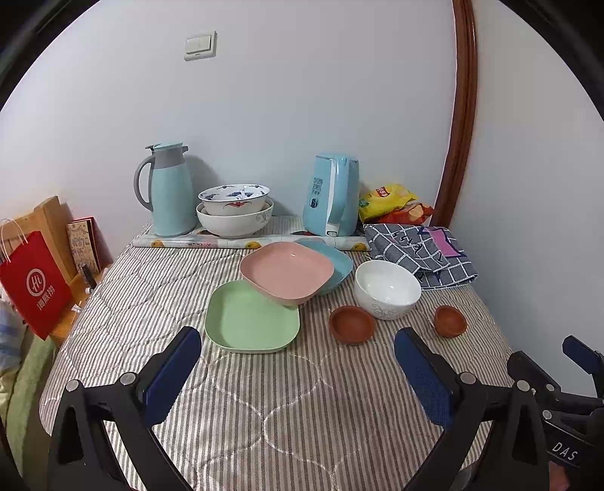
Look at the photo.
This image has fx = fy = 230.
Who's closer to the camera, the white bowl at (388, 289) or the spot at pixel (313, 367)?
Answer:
the spot at pixel (313, 367)
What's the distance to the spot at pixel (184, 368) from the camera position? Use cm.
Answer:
about 8.5 centimeters
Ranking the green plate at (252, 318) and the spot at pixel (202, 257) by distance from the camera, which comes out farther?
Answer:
the spot at pixel (202, 257)
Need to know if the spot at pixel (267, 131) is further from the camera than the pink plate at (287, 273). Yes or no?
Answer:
yes
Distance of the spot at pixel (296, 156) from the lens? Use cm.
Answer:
about 59.4 centimeters
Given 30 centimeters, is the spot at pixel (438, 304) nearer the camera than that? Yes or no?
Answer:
no
